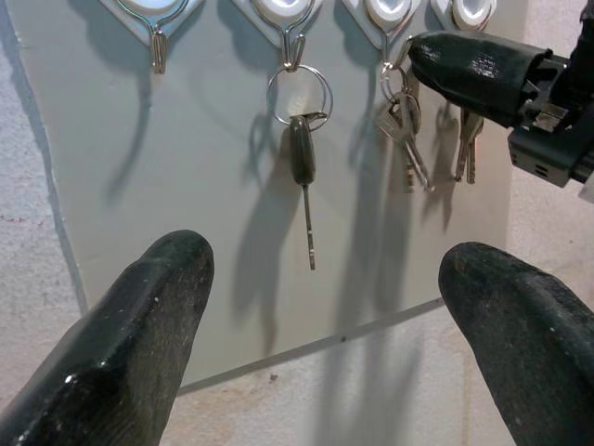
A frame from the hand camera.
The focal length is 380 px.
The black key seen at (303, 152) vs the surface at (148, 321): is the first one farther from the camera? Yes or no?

yes

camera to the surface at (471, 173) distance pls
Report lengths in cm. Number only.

24.6

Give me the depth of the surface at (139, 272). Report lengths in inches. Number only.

2.9

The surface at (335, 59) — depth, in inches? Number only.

7.8

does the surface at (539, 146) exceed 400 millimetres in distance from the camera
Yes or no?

no

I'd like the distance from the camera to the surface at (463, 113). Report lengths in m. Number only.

0.235

